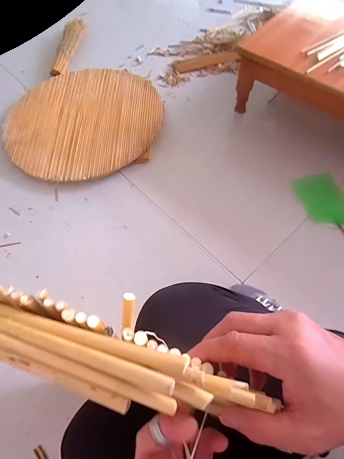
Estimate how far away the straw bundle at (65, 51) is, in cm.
127.3
